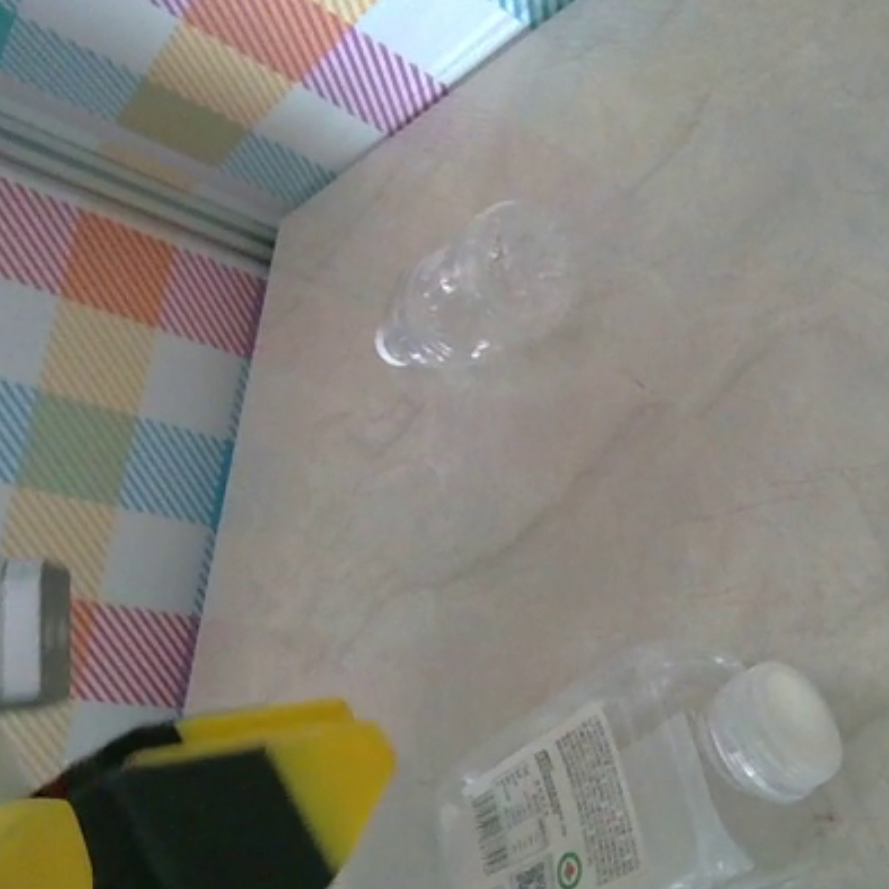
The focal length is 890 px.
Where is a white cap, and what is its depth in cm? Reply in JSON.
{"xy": [775, 729], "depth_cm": 26.7}
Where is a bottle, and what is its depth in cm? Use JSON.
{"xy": [653, 797], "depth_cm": 28.4}
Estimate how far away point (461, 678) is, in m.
0.459
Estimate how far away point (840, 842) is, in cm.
28.1
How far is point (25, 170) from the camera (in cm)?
76.9
